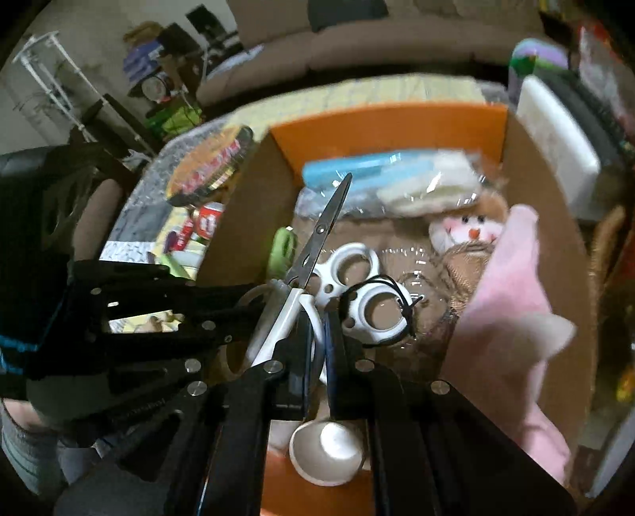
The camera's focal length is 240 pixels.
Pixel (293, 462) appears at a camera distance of 0.120 meters.
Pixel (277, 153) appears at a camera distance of 0.238 meters.
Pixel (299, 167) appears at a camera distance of 0.257 meters.
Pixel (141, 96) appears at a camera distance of 1.226 meters.
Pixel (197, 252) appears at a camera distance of 0.302 meters.
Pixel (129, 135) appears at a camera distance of 1.102 meters.
